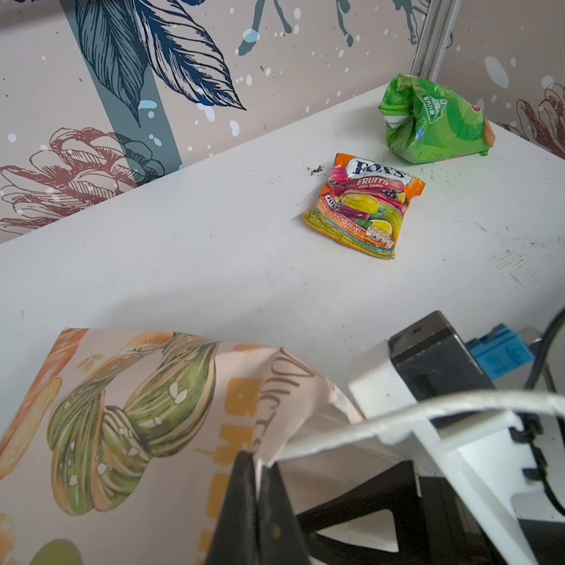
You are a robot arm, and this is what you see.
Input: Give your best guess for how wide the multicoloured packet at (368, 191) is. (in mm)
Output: approx. 117mm
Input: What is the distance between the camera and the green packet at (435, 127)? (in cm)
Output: approx. 47.3cm
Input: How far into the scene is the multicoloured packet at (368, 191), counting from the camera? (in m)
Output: approx. 0.453m
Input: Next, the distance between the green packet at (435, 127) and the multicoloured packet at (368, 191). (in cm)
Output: approx. 14.1cm
